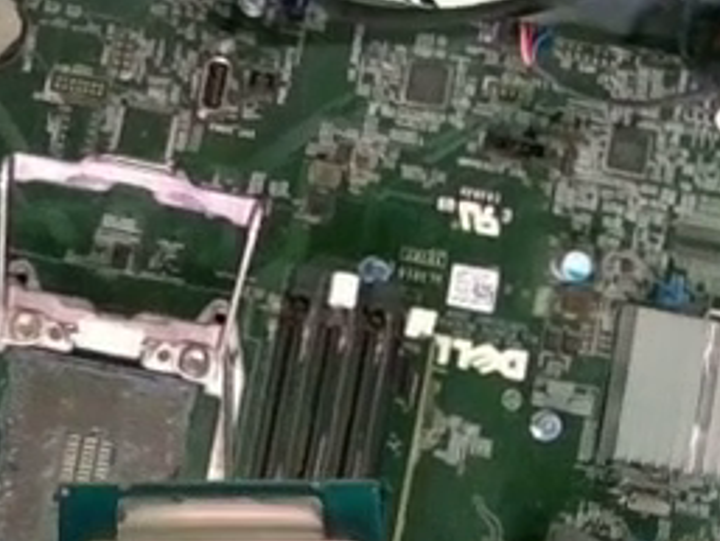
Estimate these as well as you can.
Operator: Depth estimate for the surface at x=634, y=441, please. Give it in cm. A rough figure will do.
Robot: Its depth is about 31 cm.
Operator: Looking at this photo, what's the depth of the surface at x=595, y=57 in cm? A rough figure will do.
Robot: Close to 32 cm.
Operator: What's the camera's distance to the surface at x=74, y=444 in cm? A rough figure will do.
Robot: About 30 cm.
Operator: Does the gap between the lens and the surface at x=432, y=206 exceed 52 cm?
Robot: no
Operator: distance camera the surface at x=421, y=306
Give it in cm. A rough figure will do.
Robot: Roughly 31 cm from the viewpoint.
Operator: Let me know the depth of the surface at x=239, y=463. Give it in cm. A rough figure will do.
Robot: Maybe 31 cm.
